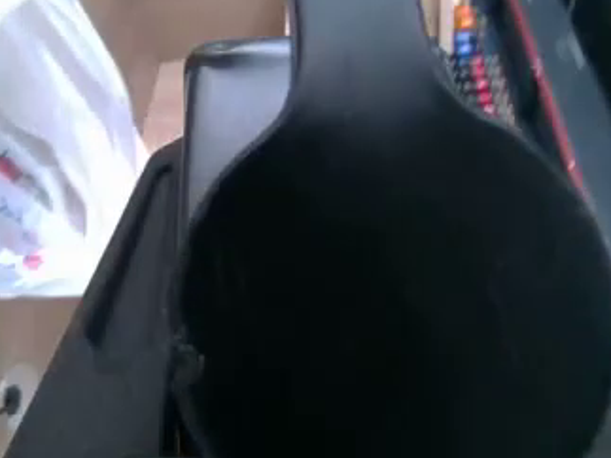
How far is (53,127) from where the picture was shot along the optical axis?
54.5cm

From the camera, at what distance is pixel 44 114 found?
1.753 ft

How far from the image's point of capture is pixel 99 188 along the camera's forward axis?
0.552 metres

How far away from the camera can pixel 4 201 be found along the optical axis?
1.691 ft

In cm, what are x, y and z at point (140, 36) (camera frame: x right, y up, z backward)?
(-23.4, 27.4, -84.5)

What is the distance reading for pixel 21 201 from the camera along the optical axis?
53.6 cm

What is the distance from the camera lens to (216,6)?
0.816 meters

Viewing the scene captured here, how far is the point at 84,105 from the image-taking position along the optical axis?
0.540 m

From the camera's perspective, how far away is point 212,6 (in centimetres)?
81.6

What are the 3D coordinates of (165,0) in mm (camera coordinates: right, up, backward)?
(-190, 311, -809)

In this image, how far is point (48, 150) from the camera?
0.561 m
